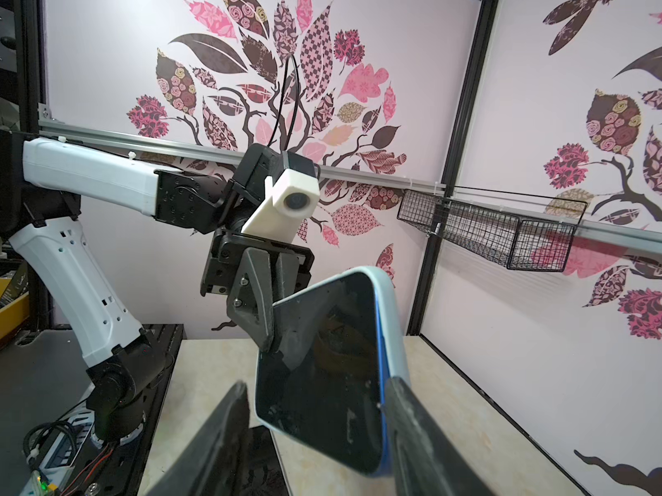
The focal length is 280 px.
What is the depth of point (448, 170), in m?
0.84
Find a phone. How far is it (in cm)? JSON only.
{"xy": [329, 364], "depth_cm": 13.2}
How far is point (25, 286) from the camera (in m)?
0.63
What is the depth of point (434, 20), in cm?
75.7
